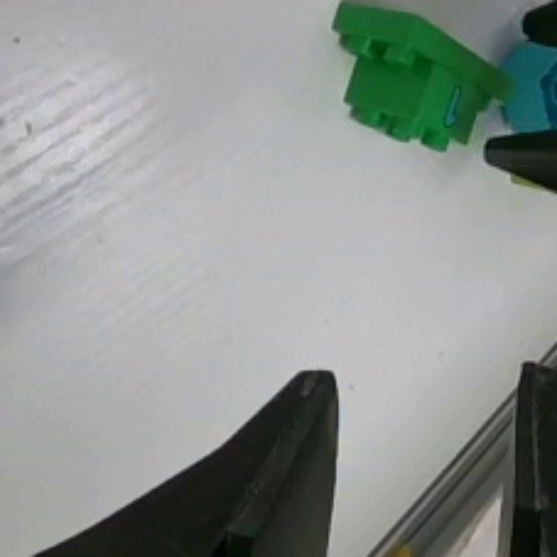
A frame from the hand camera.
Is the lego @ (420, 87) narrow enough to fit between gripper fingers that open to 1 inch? no
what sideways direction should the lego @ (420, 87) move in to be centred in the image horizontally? left
